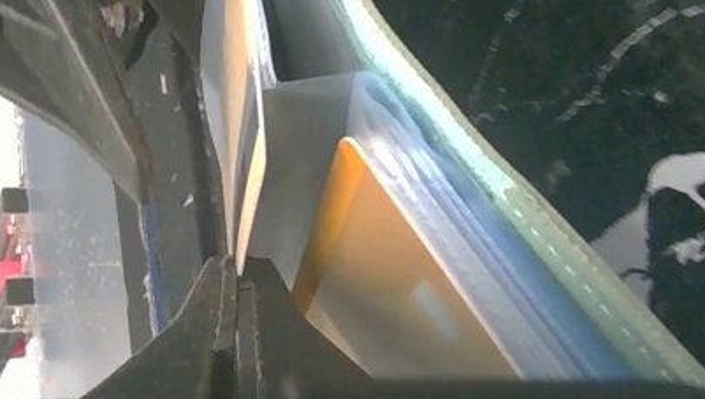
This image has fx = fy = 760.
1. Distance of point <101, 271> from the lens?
Approximately 20.0in.
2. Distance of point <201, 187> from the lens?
Approximately 14.0in.
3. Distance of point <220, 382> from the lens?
Approximately 3.3in.
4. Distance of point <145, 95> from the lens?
Approximately 16.9in.
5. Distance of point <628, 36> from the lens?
Approximately 5.8in.
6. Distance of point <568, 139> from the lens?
Approximately 6.3in.
